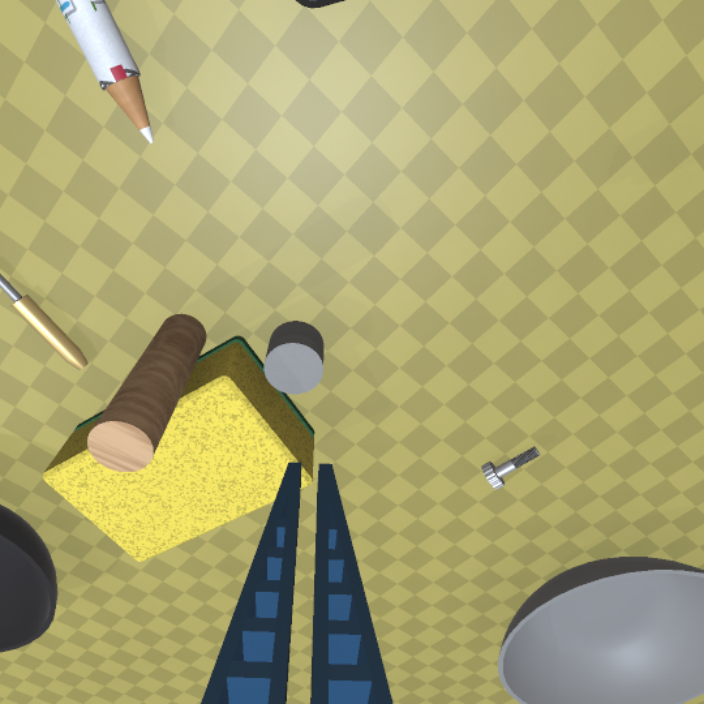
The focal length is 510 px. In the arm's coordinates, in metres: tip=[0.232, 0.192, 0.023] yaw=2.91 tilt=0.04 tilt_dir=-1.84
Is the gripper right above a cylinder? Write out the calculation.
Cylinder: pixel (295, 357)
Spot straight below the gripper: (317, 321)
Gap right in the picture ≈ -0.009 m
Gap up in the picture ≈ -0.007 m
Picture right, in the arm's axes = (cos(yaw), sin(yaw)) = (cos(2.91), sin(2.91)) = (-0.973, 0.230)
Picture up, in the arm's axes = (-sin(yaw), cos(yaw)) = (-0.230, -0.973)
Move = gap right · picture right + gap up · picture up = -0.009 · (-0.973, 0.230) + (-0.007) · (-0.230, -0.973) = (0.010, 0.005) m
New position = tip + move = (0.232, 0.192) + (0.010, 0.005) = (0.242, 0.197) m
Length of the move = √(0.010² + 0.005²) = 0.011 m
Lined up (within 0.02 m)? 0.011 < 0.02, so yes
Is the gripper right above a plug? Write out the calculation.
Plug: pixel (41, 322)
Spot straight below the gripper: (317, 321)
Gap right in the picture ≈ -0.124 m
Gap up in the picture ≈ -0.004 m
Picture right, in the arm's axes = (cos(yaw), sin(yaw)) = (cos(2.91), sin(2.91)) = (-0.973, 0.230)
Picture up, in the arm's axes = (-sin(yaw), cos(yaw)) = (-0.230, -0.973)
Move = gap right · picture right + gap up · picture up = -0.124 · (-0.973, 0.230) + (-0.004) · (-0.230, -0.973) = (0.122, -0.025) m
New position = tip + move = (0.232, 0.192) + (0.122, -0.025) = (0.354, 0.167) m
Length of the move = √(0.122² + (-0.025)²) = 0.125 m
Lined up (within 0.02 m)? 0.125 ≥ 0.02, so no
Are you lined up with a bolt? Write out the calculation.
Bolt: pixel (506, 467)
Spot straight below the gripper: (317, 321)
Gap right in the picture ≈ 0.105 m
Gap up in the picture ≈ -0.076 m
Picture right, in the arm's axes = (cos(yaw), sin(yaw)) = (cos(2.91), sin(2.91)) = (-0.973, 0.230)
Picture up, in the arm's axes = (-sin(yaw), cos(yaw)) = (-0.230, -0.973)
Move = gap right · picture right + gap up · picture up = 0.105 · (-0.973, 0.230) + (-0.076) · (-0.230, -0.973) = (-0.085, 0.098) m
New position = tip + move = (0.232, 0.192) + (-0.085, 0.098) = (0.147, 0.290) m
Length of the move = √((-0.085)² + 0.098²) = 0.130 m
Lined up (within 0.02 m)? 0.130 ≥ 0.02, so no
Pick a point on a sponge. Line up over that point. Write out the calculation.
Sponge: pixel (194, 459)
Spot straight below the gripper: (317, 321)
Gap right in the picture ≈ -0.051 m
Gap up in the picture ≈ -0.052 m
Picture right, in the arm's axes = (cos(yaw), sin(yaw)) = (cos(2.91), sin(2.91)) = (-0.973, 0.230)
Picture up, in the arm's axes = (-sin(yaw), cos(yaw)) = (-0.230, -0.973)
Move = gap right · picture right + gap up · picture up = -0.051 · (-0.973, 0.230) + (-0.052) · (-0.230, -0.973) = (0.062, 0.039) m
New position = tip + move = (0.232, 0.192) + (0.062, 0.039) = (0.294, 0.231) m
Length of the move = √(0.062² + 0.039²) = 0.073 m
Lined up before moving (within 0.02 m)? 0.073 ≥ 0.02, so no
